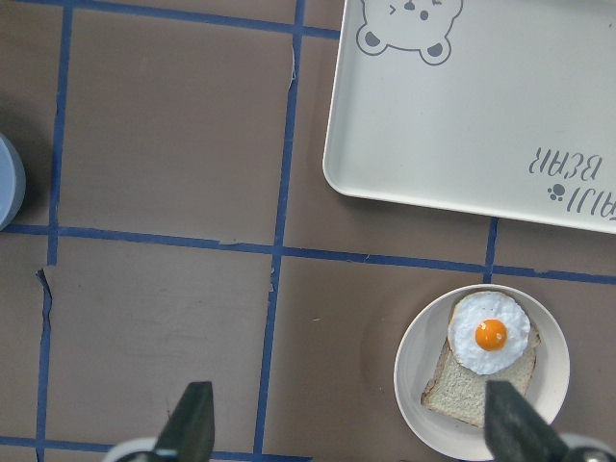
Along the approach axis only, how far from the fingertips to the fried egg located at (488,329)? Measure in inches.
12.3 inches or so.
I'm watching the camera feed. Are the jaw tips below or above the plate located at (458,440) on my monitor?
The jaw tips appear above the plate located at (458,440) in the picture.
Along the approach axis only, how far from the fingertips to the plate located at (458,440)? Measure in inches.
12.9 inches or so.
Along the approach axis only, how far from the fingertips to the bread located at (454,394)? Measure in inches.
12.7 inches or so.
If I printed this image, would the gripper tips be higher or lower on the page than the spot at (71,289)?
The gripper tips are lower in the image.
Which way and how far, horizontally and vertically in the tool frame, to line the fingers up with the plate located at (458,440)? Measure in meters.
Aligning the claw with the plate located at (458,440) in the end effector's frame takes 0.154 meters to the right and 0.217 meters down.
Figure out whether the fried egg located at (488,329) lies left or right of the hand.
For the fried egg located at (488,329), it's right.
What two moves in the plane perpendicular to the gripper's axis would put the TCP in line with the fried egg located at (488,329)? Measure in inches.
Go 6.9 inches to the right and 3.2 inches down.
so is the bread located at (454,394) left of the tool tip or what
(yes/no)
No
